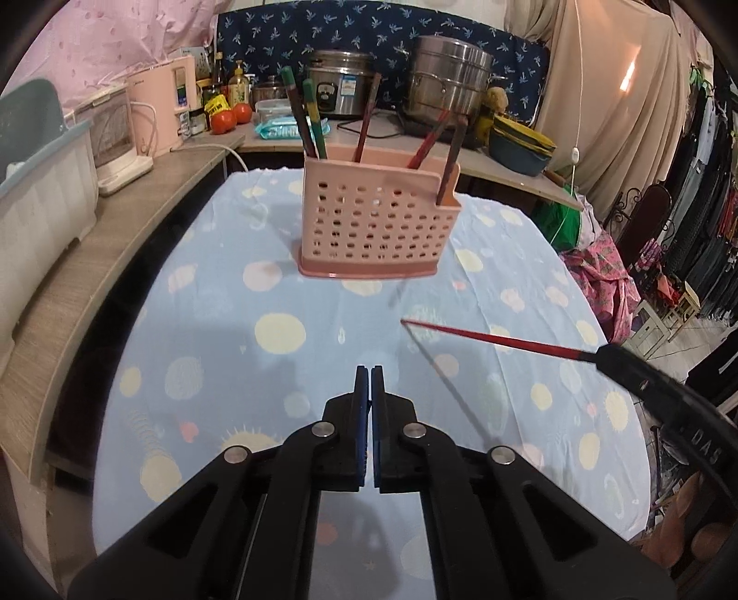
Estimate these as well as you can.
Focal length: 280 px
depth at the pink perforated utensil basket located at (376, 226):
30.0 cm
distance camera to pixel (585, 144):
88.8 cm
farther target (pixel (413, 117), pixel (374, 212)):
pixel (413, 117)
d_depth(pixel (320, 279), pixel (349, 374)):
7.3 cm
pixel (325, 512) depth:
17.4 cm
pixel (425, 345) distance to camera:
29.6 cm
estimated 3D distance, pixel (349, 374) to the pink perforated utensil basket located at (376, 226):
15.6 cm
